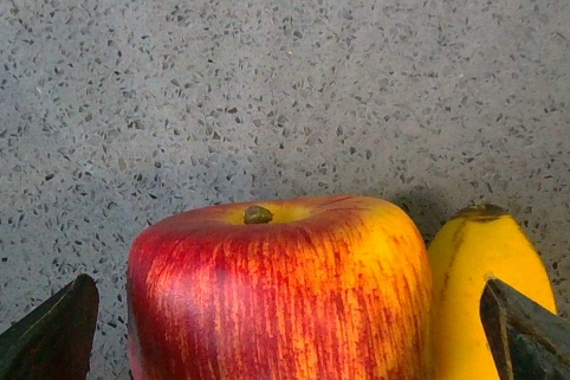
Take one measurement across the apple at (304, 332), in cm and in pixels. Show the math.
Physical span ≈ 6.0 cm
Edge pixels: (128, 332), (428, 332)
Apparent span = 428 - 128 = 300 px
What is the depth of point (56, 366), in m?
0.082
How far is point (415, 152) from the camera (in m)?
0.168
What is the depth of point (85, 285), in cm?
9.4
